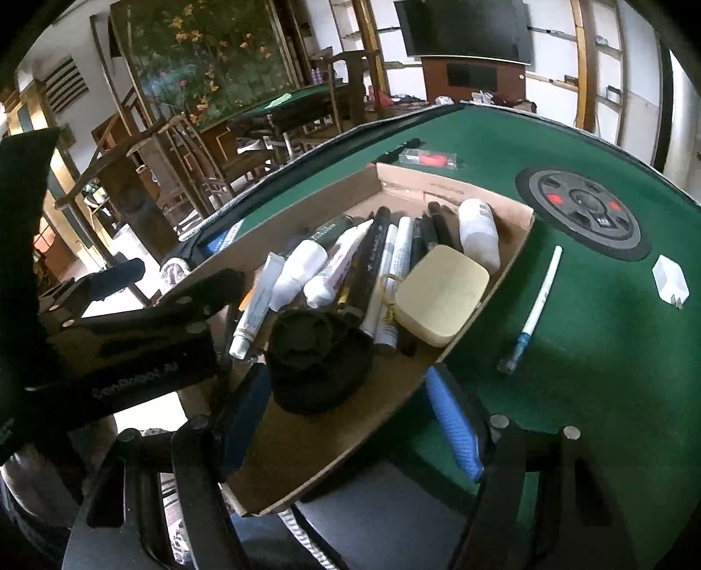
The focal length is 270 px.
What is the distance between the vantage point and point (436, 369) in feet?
0.340

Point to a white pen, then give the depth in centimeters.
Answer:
(537, 305), 17.3 centimeters

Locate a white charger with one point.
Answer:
(670, 281)

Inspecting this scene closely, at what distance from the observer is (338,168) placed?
16.19 inches

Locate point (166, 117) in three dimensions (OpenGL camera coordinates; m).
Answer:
(-1.903, 1.850, -1.852)

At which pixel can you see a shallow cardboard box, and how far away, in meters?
(443,187), 0.261 meters

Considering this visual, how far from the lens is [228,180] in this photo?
1.419 metres

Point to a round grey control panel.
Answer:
(585,211)

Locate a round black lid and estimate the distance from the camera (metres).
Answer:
[316,357], 0.147 metres

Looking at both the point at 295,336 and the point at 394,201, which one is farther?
the point at 394,201

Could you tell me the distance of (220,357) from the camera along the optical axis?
185mm

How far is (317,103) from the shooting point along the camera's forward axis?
1519 mm

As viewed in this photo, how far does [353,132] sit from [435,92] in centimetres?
248.4

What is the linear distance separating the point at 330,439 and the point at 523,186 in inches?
14.64

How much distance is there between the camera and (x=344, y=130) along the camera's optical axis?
135.2cm

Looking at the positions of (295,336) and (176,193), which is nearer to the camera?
(295,336)

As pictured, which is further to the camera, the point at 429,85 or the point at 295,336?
the point at 429,85

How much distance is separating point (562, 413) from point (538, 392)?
2.5 centimetres

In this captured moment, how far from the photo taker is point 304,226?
282 mm

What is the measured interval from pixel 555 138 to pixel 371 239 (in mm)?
575

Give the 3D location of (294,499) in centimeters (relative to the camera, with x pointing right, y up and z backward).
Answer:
(-2.7, -10.1, -10.3)

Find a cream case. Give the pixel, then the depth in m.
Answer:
(440, 296), 0.153 m

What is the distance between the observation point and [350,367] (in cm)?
14.8
